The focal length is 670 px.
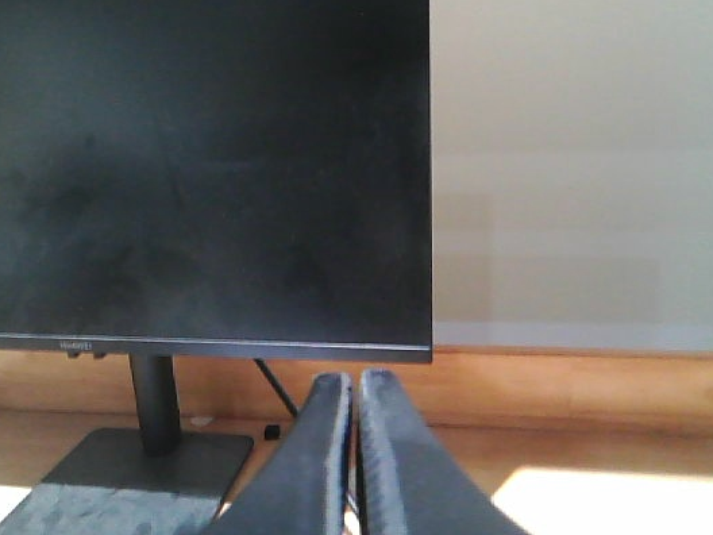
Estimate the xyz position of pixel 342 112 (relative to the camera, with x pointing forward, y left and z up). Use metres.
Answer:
(0.434, 0.009, 0.101)

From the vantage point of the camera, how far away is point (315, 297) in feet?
1.549

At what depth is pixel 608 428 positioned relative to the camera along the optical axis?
658mm

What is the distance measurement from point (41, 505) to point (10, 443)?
5.55 inches

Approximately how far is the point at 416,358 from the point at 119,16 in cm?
30.6

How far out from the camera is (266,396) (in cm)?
70.2

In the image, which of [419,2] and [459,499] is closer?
[459,499]

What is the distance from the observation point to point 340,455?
0.091 metres

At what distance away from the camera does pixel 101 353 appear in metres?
0.514

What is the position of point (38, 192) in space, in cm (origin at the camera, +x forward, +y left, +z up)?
(48.6, 23.1, 5.5)

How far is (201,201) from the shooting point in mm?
467

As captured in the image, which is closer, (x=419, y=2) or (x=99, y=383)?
(x=419, y=2)

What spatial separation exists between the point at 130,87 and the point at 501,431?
465 millimetres

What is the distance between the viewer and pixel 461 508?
7.7 centimetres

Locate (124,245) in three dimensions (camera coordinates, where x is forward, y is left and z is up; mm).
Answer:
(486, 168, 16)

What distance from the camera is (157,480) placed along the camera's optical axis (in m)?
0.605

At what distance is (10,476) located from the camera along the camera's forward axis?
2.089ft

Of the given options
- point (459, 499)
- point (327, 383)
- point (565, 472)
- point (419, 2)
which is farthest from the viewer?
point (565, 472)

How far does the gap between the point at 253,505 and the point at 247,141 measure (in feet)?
1.296

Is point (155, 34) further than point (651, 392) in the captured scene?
No

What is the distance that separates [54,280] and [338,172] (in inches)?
9.20

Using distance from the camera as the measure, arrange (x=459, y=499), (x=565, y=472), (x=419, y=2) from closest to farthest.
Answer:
(x=459, y=499) < (x=419, y=2) < (x=565, y=472)
